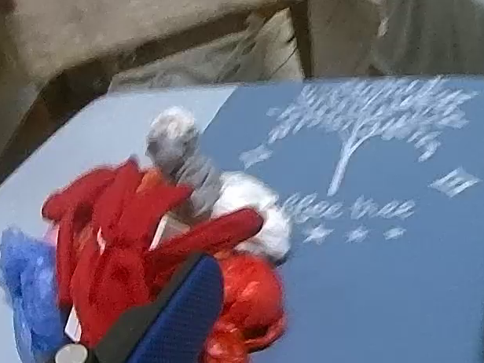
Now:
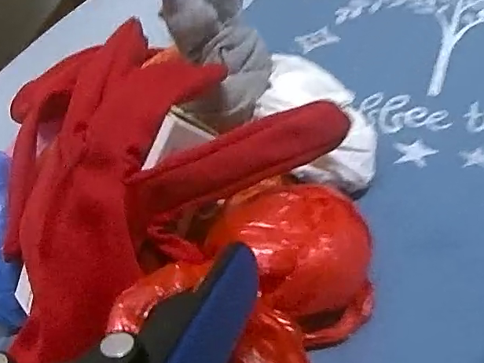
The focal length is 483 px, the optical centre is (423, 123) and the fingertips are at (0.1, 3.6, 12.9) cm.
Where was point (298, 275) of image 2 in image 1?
[239, 303]
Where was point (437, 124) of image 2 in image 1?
[333, 214]
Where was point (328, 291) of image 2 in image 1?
[257, 314]
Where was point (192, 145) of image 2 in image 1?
[177, 233]
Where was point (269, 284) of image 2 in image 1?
[224, 309]
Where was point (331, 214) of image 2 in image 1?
[258, 269]
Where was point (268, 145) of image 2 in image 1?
[220, 232]
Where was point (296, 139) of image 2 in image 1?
[236, 228]
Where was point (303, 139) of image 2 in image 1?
[240, 228]
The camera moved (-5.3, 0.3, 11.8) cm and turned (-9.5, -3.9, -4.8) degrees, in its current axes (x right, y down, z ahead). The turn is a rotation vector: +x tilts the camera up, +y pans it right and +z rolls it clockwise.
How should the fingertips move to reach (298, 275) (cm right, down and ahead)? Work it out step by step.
Same point in image 1: (239, 303)
Lens distortion: too large to triangulate
Estimated depth ≈ 14.0 cm
Right of the camera ≈ -3.8 cm
Down from the camera ≈ 4.7 cm
From the fingertips = (right, down, depth) − fingertips = (-3.8, 4.7, 14.0) − (0.1, 3.6, 12.9) = (-3.9, 1.1, 1.1) cm
Is that point where the fingertips would close? maybe
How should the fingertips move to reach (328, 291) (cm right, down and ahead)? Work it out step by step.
Same point in image 1: (257, 314)
Lens distortion: too large to triangulate
Estimated depth ≈ 14.5 cm
Right of the camera ≈ -3.0 cm
Down from the camera ≈ 5.3 cm
From the fingertips = (right, down, depth) − fingertips = (-3.0, 5.3, 14.5) − (0.1, 3.6, 12.9) = (-3.1, 1.7, 1.6) cm
Is that point where the fingertips would close? no
